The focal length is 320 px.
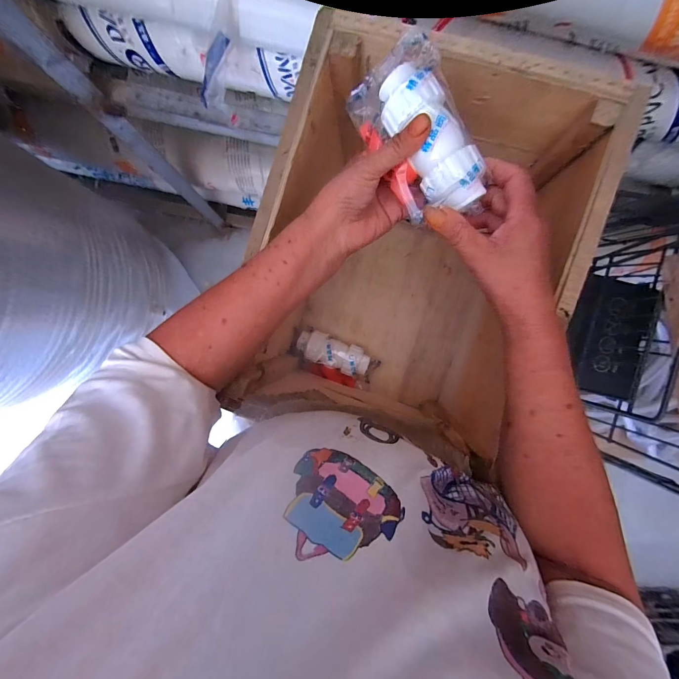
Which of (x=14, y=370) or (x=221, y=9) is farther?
(x=14, y=370)

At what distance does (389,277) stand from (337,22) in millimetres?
329

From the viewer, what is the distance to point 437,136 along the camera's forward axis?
0.25 meters

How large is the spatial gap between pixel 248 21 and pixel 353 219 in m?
0.36

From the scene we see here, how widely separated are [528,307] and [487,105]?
24.8 centimetres

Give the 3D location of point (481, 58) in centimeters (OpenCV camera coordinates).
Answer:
(13.0, -25.7, 29.3)

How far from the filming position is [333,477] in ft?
0.65

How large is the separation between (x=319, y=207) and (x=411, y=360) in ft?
1.15

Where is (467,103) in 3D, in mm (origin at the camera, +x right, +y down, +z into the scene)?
(140, -257, 349)

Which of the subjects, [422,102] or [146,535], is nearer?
[146,535]

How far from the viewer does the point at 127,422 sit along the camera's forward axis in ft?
0.67

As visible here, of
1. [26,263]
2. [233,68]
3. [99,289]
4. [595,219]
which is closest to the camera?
[595,219]

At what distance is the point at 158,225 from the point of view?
48.29 inches

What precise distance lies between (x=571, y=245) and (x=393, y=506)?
277mm

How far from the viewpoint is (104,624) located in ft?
0.36

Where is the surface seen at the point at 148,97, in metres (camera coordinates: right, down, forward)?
(-0.316, -0.399, 0.528)

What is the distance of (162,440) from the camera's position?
20.6 cm

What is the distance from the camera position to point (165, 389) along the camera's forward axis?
9.42 inches

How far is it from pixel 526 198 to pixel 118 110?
2.142 ft

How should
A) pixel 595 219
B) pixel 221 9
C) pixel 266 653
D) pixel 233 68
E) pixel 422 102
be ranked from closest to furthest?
pixel 266 653 < pixel 422 102 < pixel 595 219 < pixel 221 9 < pixel 233 68

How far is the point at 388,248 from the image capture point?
1.826 feet

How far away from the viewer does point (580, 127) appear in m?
0.31

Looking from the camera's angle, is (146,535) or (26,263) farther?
(26,263)
